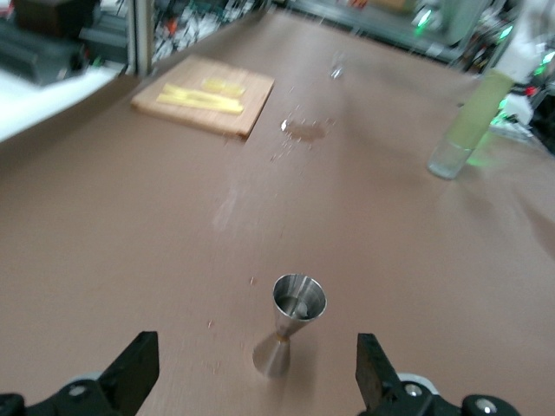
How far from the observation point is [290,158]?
0.668 m

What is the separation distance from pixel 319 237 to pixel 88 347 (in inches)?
12.84

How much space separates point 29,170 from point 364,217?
20.59 inches

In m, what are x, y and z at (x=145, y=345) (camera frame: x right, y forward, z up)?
(-0.054, 0.134, -0.054)

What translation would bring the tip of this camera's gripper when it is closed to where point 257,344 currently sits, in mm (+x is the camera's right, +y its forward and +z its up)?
(-15, 202, -83)

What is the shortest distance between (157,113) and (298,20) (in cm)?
133.4

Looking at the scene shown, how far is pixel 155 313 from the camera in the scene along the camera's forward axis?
365mm

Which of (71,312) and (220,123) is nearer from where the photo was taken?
(71,312)

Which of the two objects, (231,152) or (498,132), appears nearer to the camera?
(231,152)

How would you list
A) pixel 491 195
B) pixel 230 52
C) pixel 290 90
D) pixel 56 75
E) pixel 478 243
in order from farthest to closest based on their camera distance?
pixel 230 52 → pixel 290 90 → pixel 491 195 → pixel 56 75 → pixel 478 243

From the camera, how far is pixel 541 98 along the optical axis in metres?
1.066

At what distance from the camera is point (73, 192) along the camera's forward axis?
465 millimetres

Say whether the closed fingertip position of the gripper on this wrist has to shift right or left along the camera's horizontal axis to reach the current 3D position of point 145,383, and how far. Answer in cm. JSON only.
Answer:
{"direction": "left", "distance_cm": 4.4}

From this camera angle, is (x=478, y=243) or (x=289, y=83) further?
(x=289, y=83)

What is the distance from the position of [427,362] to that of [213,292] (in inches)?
10.61

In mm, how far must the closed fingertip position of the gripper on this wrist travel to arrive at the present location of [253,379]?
205

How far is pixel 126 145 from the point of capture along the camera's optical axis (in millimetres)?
575

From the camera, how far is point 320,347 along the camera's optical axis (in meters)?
0.381

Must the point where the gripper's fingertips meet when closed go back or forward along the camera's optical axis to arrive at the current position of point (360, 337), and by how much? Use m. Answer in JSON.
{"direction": "back", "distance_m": 0.022}

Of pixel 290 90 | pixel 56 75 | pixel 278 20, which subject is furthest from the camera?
pixel 278 20

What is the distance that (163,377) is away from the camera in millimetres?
319

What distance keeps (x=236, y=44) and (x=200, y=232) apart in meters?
0.892

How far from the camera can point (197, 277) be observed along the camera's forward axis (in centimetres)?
41.2

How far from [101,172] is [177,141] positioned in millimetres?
153

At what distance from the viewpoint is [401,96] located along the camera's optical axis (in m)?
1.139

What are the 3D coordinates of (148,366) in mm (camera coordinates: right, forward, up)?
(-55, 139, -65)

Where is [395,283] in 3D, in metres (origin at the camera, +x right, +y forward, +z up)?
(0.165, 0.484, -0.104)
